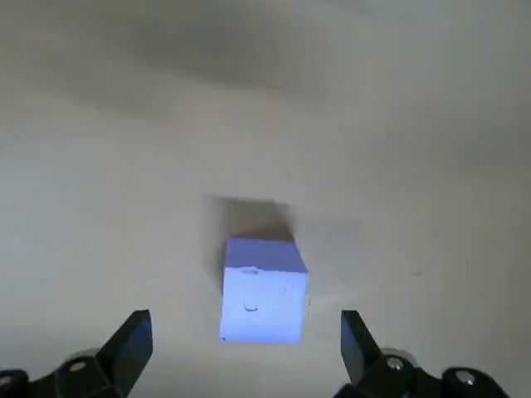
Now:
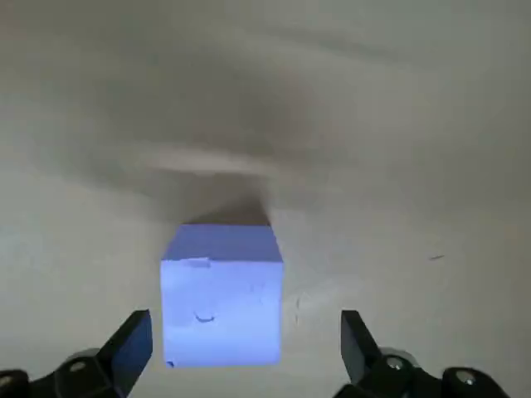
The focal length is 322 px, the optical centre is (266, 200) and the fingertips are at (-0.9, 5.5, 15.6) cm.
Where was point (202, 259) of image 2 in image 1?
[252, 268]
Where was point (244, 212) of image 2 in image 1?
[274, 230]
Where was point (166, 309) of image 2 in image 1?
[225, 300]
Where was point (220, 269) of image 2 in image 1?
[264, 276]
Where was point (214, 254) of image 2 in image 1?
[260, 264]
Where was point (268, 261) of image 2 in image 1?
[297, 272]
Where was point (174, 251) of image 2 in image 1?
[231, 260]
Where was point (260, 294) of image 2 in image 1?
[289, 294]
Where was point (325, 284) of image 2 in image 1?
[334, 289]
